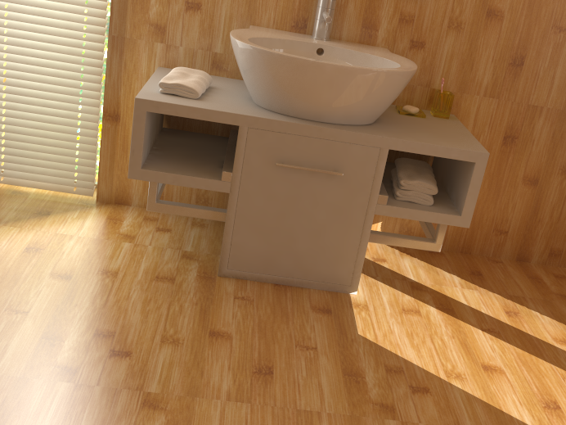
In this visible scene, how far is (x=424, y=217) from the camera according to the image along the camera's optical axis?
2.40 metres

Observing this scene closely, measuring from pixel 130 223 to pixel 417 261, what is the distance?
1120 mm

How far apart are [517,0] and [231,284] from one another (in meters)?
1.46

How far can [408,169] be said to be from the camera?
2513mm

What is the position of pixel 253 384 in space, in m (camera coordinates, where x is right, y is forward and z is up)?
(-0.08, 1.94, -0.46)

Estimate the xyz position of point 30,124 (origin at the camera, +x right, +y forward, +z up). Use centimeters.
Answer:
(-95, 278, 33)

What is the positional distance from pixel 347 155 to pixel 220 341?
0.71 metres

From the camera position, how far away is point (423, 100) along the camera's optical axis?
2756mm

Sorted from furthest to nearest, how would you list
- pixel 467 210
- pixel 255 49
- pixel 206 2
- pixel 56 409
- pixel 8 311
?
1. pixel 206 2
2. pixel 467 210
3. pixel 255 49
4. pixel 8 311
5. pixel 56 409

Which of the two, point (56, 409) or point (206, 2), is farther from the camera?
point (206, 2)

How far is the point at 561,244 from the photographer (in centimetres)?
299

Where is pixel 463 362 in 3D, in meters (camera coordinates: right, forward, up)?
(0.55, 2.21, -0.46)

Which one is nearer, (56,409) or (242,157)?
(56,409)

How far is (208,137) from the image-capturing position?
2750 millimetres

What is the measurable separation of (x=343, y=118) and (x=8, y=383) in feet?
4.07

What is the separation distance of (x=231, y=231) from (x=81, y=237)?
1.85ft

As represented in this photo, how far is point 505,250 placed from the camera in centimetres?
300

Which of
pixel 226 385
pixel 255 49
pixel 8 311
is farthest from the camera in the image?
pixel 255 49

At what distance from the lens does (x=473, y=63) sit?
8.88ft

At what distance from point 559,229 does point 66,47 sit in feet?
6.81

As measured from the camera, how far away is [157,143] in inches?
102

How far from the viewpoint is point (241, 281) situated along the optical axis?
2.47 m

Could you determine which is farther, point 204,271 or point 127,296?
point 204,271
